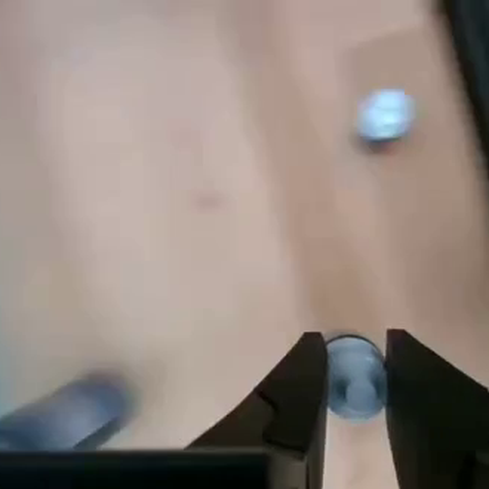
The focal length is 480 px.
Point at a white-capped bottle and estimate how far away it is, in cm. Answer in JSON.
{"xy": [353, 375], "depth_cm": 9.7}
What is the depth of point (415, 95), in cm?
22.4
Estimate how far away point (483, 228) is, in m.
0.224
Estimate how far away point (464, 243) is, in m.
0.225
